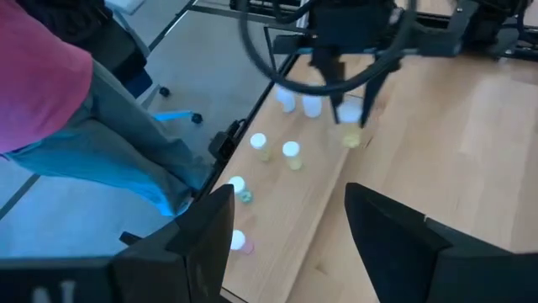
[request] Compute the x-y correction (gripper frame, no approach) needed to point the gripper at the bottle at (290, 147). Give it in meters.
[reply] right 0.025, then down 0.092
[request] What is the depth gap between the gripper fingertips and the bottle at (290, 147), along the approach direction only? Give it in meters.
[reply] 0.308
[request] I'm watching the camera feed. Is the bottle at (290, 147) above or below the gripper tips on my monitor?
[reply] above
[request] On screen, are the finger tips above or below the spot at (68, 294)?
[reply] above
